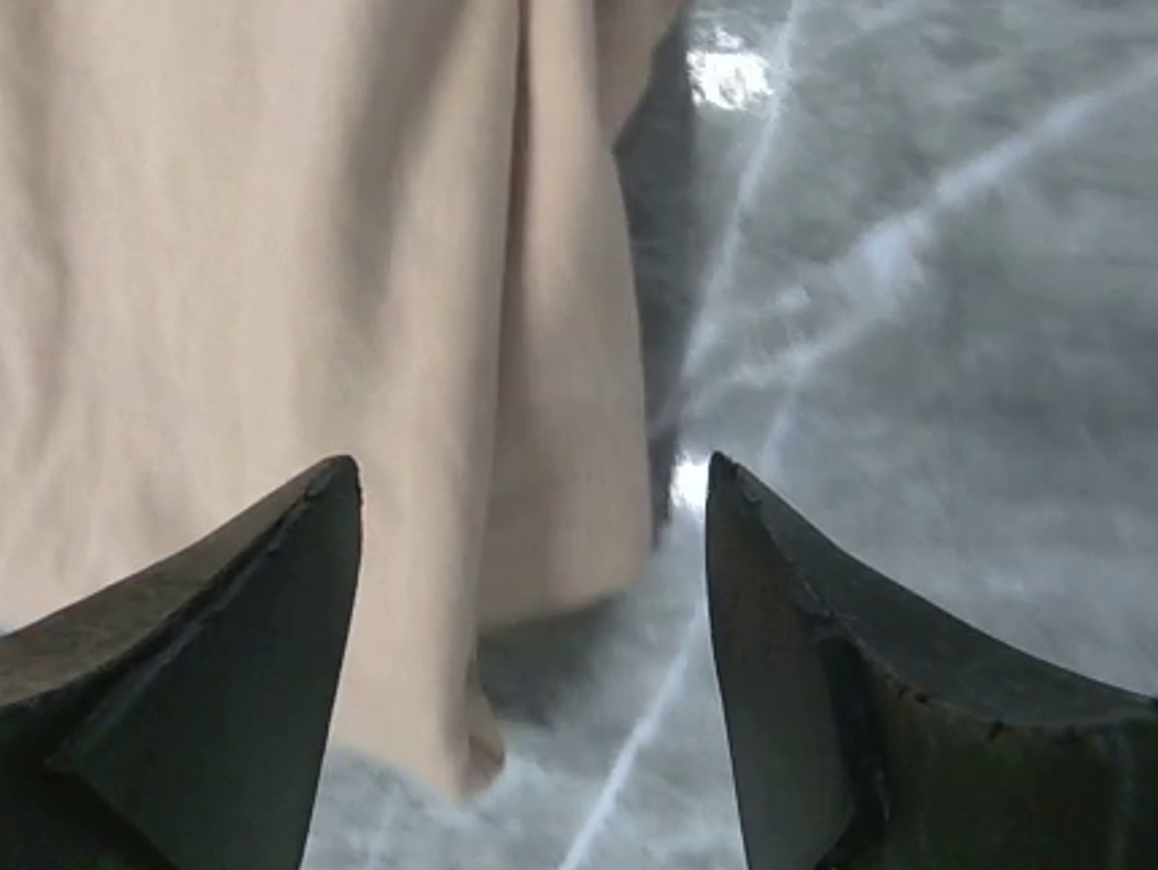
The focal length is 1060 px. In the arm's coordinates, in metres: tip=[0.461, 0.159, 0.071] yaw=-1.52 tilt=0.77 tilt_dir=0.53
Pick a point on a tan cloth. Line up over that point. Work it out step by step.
Tan cloth: pixel (162, 74)
Going straight down, the gripper lands at: (637, 410)
Error right in the picture ~ -0.090 m
Error up in the picture ~ 0.059 m
Picture right, in the arm's axes = (cos(yaw), sin(yaw)) = (cos(-1.52), sin(-1.52)) = (0.051, -0.999)
Picture up, in the arm's axes = (-sin(yaw), cos(yaw)) = (0.999, 0.051)
Move = error right * picture right + error up * picture up = -0.090 * (0.051, -0.999) + 0.059 * (0.999, 0.051) = (0.054, 0.093) m
Target = tip + move = (0.461, 0.159) + (0.054, 0.093) = (0.515, 0.252) m
Length of the move = sqrt(0.054**2 + 0.093**2) = 0.108 m
Lined up to begin with (within 0.02 m)? 0.108 >= 0.02, so no
